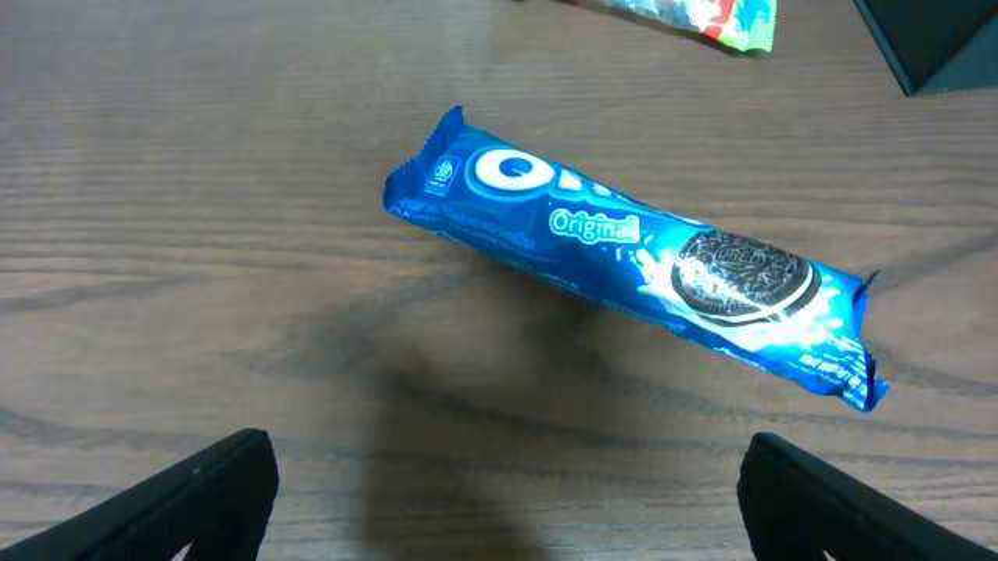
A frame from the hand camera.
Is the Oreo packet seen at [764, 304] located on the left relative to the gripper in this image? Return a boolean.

False

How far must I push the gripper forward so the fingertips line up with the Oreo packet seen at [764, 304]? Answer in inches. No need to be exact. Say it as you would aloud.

Three inches.

